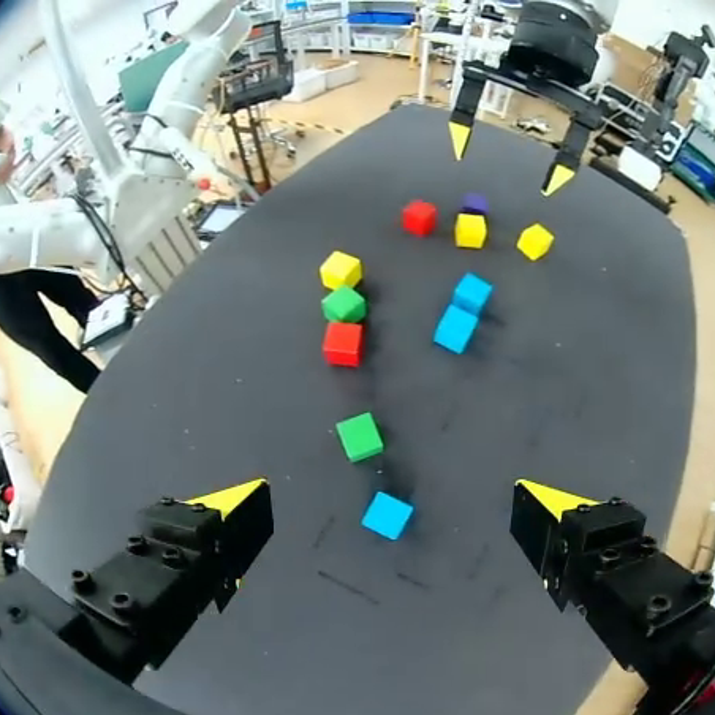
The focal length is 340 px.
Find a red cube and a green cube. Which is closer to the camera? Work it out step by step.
Red cube: pixel (342, 339), depth ≈ 29.9 cm
Green cube: pixel (359, 435), depth ≈ 26.4 cm
Depths: 26.4 < 29.9
Closer to the camera: green cube
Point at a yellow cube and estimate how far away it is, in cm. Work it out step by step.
Location: (342, 269)
Opposite edges: (320, 269), (361, 269)
Size in pixels = 361 − 320 = 41 px
True size ≈ 4.3 cm
Depth = focal length × true size / size in pixels = 340 × 4.3 / 41 = 35.7 cm
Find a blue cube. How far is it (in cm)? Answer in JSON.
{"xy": [388, 513], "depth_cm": 24.0}
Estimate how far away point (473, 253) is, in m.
0.391
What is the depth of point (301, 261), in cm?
37.1
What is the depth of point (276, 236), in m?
0.389
